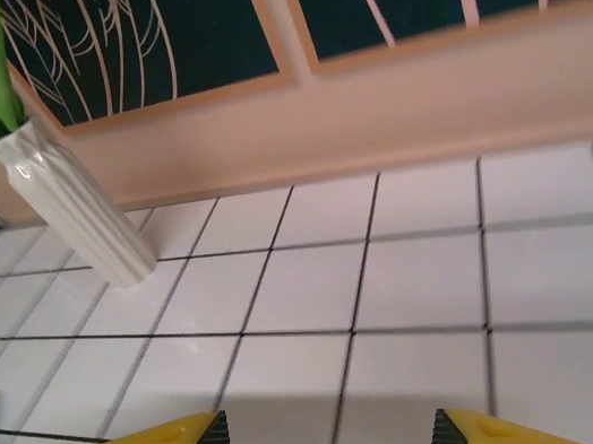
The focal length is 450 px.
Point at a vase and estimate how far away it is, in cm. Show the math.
Position in the image: (45, 174)
Edge pixels: (9, 134), (144, 277)
Size in the image = √((144 - 9)² + (277 - 134)²) = 197 px
True size ≈ 18.0 cm
Distance from the camera = focal length · true size / size in the image = 450 · 18.0 / 197 = 41.1 cm
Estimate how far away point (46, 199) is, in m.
0.40
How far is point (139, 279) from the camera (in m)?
0.48
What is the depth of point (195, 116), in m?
0.51
